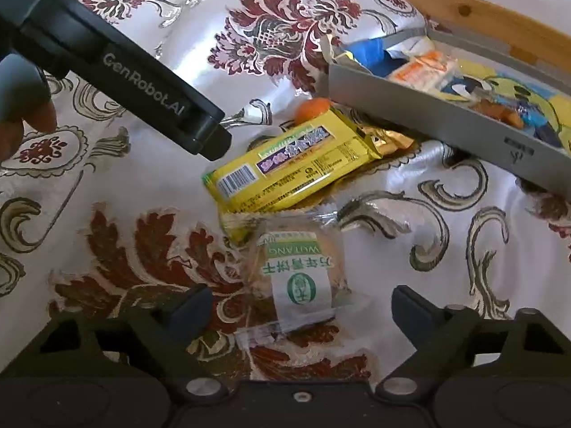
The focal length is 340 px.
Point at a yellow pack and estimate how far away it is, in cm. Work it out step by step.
Pixel: (294, 161)
Endpoints: (219, 208), (358, 128)
Size in pixels = √((358 − 219)² + (208 − 128)²) = 160 px
Real size ≈ 10.7 cm
Distance = focal length × real size ÷ size in pixels = 340 × 10.7 ÷ 160 = 22.7 cm
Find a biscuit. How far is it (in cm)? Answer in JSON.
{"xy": [299, 273], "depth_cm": 15.1}
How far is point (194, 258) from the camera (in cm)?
17.7
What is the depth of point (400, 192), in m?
0.202
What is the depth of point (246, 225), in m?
0.192
